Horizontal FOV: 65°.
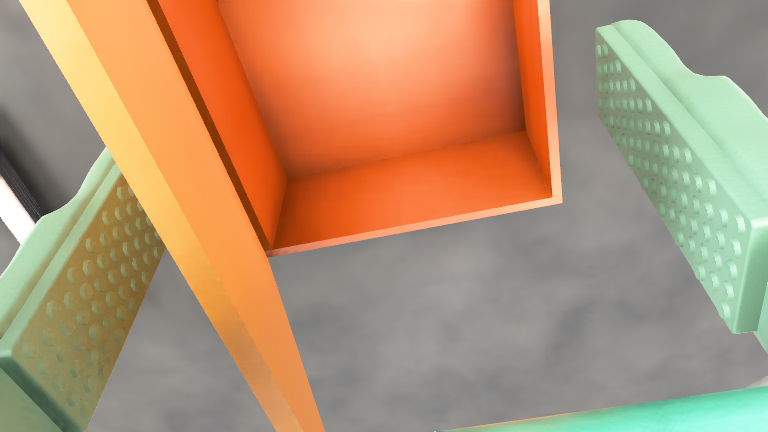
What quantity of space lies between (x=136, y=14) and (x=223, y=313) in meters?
0.069

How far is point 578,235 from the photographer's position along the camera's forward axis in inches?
10.66

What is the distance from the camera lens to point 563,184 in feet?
0.833

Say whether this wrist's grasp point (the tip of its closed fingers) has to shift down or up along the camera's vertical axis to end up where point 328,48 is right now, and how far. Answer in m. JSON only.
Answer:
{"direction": "up", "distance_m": 0.037}

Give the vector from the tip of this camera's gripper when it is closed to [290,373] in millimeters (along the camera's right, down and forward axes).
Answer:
(-17, 57, -16)

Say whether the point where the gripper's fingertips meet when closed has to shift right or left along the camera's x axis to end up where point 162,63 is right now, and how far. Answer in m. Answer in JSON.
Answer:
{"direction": "left", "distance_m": 0.046}

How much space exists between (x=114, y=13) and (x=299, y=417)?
7.6 cm

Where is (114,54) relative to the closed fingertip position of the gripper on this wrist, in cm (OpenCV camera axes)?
(-3.2, 0.2, -6.8)

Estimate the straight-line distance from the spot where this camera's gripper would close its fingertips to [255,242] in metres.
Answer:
0.065

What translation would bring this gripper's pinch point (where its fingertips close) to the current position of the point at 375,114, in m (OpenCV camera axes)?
(-0.001, -0.016, 0.085)

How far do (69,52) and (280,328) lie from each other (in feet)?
0.318

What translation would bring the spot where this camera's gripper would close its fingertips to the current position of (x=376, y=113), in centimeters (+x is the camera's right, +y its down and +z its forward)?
(0.0, -1.6, 8.5)

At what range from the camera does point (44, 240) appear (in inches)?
4.40

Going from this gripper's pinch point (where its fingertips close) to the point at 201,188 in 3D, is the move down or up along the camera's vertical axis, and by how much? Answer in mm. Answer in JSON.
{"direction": "down", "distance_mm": 18}

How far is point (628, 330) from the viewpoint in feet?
1.016

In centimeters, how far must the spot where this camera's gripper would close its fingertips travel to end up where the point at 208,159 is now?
4.1

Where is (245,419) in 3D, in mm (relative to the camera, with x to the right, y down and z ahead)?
(-82, 120, 355)

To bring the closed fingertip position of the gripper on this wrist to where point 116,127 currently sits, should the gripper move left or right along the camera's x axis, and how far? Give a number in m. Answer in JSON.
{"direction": "left", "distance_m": 0.028}

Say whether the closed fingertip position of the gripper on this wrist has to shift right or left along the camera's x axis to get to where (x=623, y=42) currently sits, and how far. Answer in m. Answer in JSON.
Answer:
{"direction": "right", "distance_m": 0.052}

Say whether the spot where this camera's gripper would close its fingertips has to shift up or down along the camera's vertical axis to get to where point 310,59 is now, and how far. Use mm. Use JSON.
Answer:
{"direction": "up", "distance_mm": 33}
